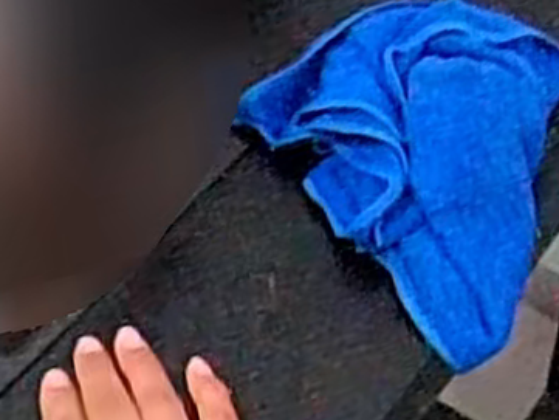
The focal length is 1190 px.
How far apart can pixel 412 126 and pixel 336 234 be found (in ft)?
0.207

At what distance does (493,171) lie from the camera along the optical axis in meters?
0.553

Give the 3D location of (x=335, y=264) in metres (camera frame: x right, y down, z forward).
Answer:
(0.026, 0.025, 0.561)

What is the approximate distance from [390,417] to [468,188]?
111 mm

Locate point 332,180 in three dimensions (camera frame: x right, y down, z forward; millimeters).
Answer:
(26, -14, 580)

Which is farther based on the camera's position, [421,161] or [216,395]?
[421,161]

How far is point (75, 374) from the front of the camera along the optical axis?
51.5cm

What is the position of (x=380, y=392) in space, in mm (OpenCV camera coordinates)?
(45, 81, 530)

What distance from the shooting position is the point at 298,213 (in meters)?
0.582

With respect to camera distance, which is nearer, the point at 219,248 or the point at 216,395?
the point at 216,395

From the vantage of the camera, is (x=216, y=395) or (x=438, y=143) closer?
(x=216, y=395)

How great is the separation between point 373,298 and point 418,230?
0.124 ft

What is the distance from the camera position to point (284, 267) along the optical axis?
56.9 cm

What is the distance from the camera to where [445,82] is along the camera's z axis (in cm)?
58.5

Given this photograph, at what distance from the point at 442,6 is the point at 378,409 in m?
0.222

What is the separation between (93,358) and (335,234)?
12.8cm

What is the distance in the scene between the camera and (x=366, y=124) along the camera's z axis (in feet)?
1.880

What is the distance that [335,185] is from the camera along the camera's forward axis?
57.6 centimetres

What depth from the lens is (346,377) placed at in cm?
53.7

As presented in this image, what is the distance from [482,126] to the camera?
564mm

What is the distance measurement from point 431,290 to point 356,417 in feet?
0.215
